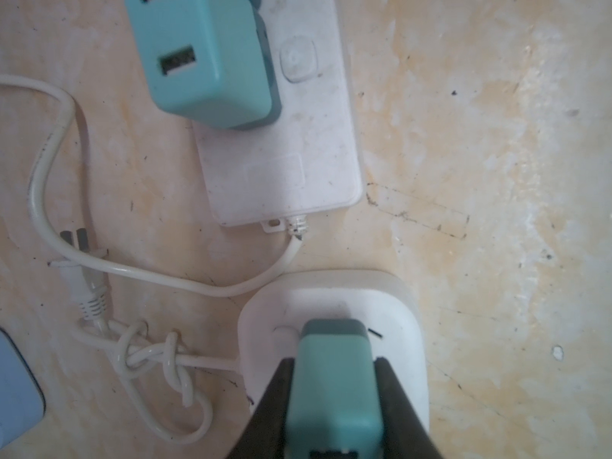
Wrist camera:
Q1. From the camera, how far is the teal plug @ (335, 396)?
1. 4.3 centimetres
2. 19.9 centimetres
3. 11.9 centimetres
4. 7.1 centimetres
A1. 4

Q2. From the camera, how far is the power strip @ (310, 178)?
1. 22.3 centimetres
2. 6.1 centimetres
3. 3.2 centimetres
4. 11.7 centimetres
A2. 4

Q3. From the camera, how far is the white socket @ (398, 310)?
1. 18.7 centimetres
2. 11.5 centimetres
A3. 2

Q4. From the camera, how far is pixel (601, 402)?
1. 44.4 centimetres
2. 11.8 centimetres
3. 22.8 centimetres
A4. 2

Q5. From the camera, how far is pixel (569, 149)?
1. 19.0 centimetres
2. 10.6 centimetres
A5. 2

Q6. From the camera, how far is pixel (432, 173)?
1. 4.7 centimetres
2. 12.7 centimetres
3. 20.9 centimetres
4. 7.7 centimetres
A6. 2

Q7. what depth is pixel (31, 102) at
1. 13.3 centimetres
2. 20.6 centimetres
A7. 2

